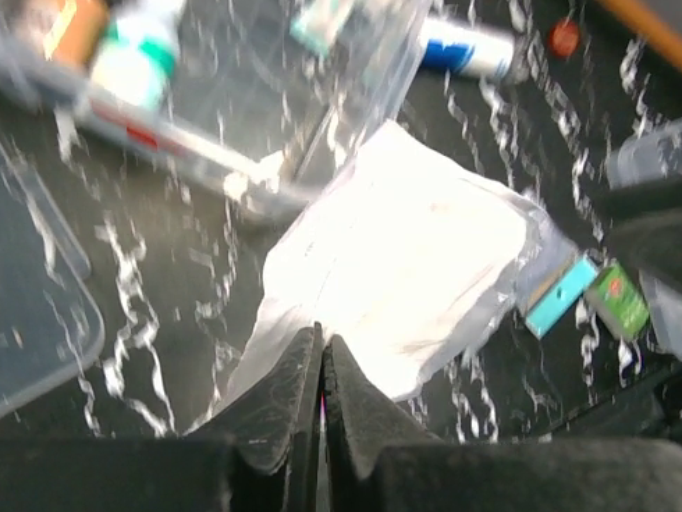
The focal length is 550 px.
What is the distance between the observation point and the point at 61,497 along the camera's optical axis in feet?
0.100

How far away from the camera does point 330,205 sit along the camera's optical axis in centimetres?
13.2

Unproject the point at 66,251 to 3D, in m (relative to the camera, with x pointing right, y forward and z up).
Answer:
(-0.176, 0.344, 0.003)

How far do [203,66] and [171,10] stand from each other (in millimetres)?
47

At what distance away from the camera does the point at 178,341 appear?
1.201 feet

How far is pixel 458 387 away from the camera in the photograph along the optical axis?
0.436m

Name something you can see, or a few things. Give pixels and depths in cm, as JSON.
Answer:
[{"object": "packet", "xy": [401, 260], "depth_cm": 14.4}]

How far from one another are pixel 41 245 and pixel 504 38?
36.9 centimetres

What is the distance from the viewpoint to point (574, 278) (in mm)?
465

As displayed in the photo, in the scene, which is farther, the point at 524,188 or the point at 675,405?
the point at 675,405

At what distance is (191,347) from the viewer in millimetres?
369

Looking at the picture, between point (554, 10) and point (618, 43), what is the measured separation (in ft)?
0.242

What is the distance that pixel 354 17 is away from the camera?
0.413 meters

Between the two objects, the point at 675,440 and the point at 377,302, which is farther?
the point at 675,440

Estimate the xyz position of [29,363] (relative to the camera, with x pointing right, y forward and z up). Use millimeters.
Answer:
(-195, 334, -68)

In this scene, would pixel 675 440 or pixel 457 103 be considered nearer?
pixel 457 103

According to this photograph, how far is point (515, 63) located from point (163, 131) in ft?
1.051

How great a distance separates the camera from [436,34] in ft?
1.334
